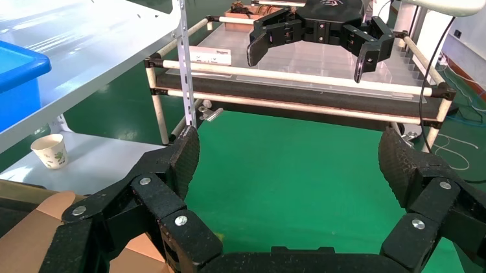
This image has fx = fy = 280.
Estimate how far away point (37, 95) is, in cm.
31.2
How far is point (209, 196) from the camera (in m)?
0.570
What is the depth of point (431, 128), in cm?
98.6
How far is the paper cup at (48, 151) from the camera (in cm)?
77.2
